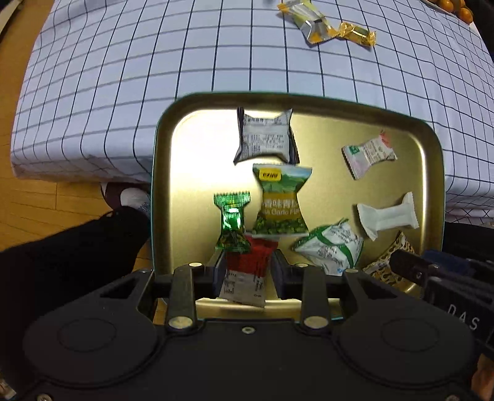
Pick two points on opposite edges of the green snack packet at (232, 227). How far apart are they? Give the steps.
Real span ≈ 5.5 cm
Edges: (232, 193), (232, 251)
Span in the image = 251 - 193 = 58 px
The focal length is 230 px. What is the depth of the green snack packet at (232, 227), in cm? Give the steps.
Depth = focal length × real span / span in the image = 230 × 5.5 / 58 = 21.8 cm
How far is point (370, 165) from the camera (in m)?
0.212
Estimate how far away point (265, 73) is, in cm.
22.9
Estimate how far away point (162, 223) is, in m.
0.209
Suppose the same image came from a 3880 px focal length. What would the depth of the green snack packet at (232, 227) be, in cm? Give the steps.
Depth = focal length × real span / span in the image = 3880 × 5.5 / 58 = 367.9 cm
